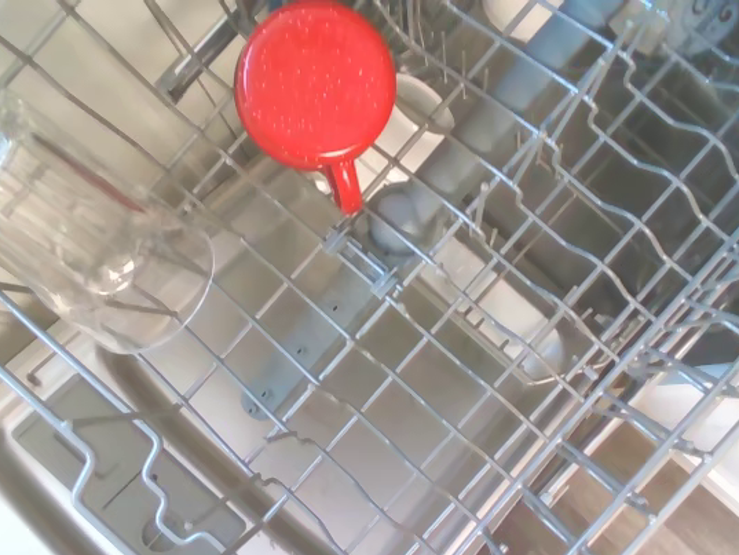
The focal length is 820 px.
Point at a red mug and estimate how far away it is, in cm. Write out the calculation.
Pixel: (315, 76)
Edges: (236, 74), (385, 121)
Span in the image = √((385 - 236)² + (121 - 74)²) = 156 px
Physical span ≈ 7.8 cm
Distance = focal length × physical span / span in the image = 820 × 7.8 / 156 = 41.0 cm
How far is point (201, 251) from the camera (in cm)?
44.8
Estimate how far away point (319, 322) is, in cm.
51.9
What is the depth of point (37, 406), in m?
0.361
